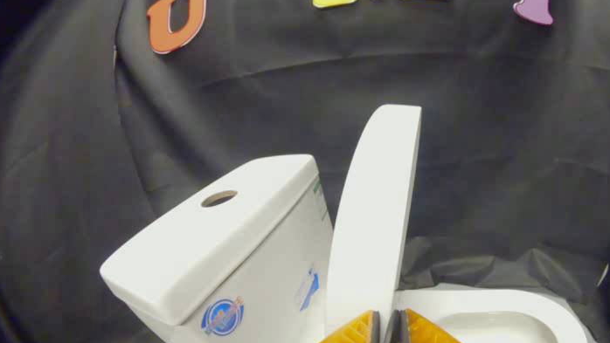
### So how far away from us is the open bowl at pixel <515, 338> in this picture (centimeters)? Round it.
33 centimeters

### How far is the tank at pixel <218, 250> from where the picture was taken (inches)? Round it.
10 inches

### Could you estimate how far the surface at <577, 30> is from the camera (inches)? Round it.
17 inches

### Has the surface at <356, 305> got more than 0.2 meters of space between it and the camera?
No

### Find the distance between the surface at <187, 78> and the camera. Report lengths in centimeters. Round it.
97 centimeters

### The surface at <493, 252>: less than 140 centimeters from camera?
Yes

